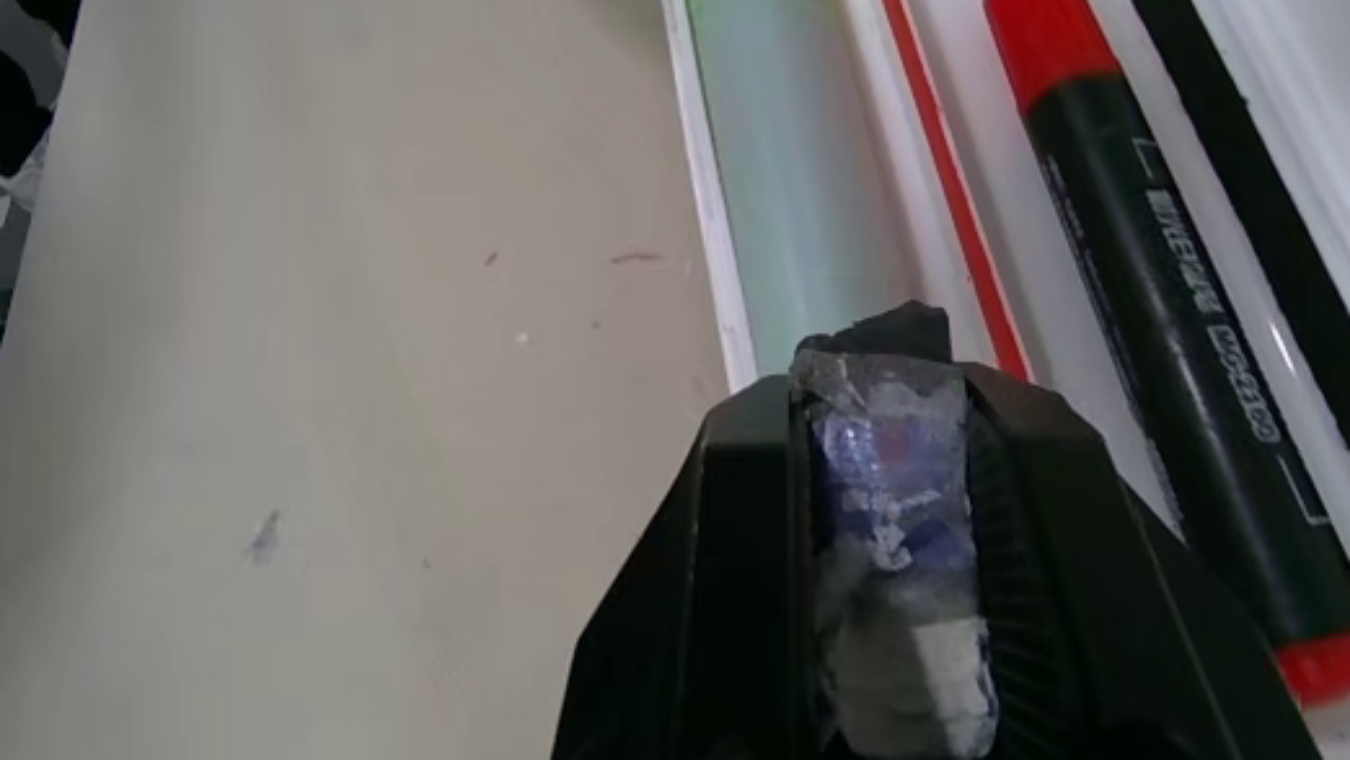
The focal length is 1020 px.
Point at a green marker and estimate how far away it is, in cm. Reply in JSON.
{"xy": [818, 259], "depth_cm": 15.2}
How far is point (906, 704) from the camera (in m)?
0.07
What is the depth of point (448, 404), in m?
0.17
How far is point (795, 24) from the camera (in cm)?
17.5
